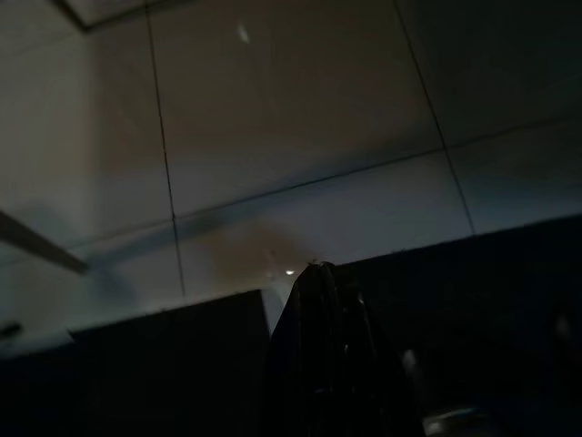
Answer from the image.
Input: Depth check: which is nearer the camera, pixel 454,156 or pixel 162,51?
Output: Pixel 454,156.
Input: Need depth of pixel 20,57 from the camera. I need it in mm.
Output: 798 millimetres.
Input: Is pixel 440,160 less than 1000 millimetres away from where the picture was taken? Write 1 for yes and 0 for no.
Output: 1
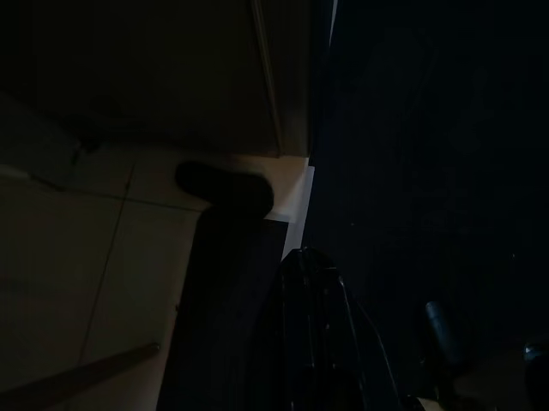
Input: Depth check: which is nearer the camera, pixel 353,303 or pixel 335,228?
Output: Pixel 353,303.
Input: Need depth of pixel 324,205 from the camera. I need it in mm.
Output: 604 millimetres.
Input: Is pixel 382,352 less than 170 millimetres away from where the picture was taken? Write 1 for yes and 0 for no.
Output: 1
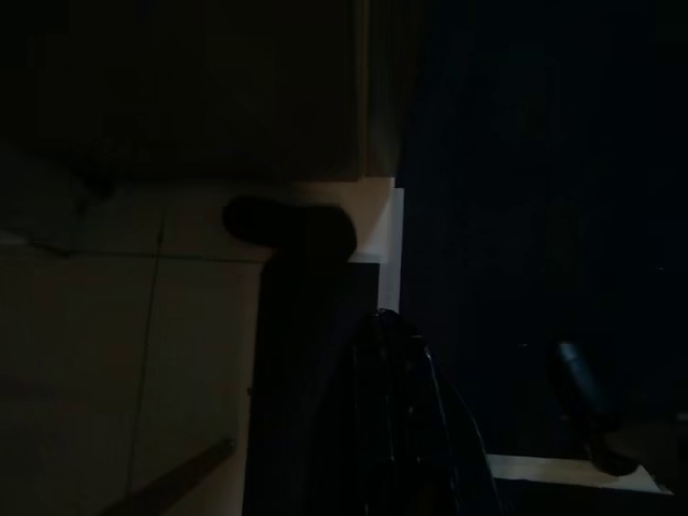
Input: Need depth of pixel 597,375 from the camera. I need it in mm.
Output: 539 millimetres.
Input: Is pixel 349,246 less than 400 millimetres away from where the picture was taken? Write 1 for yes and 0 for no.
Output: 0
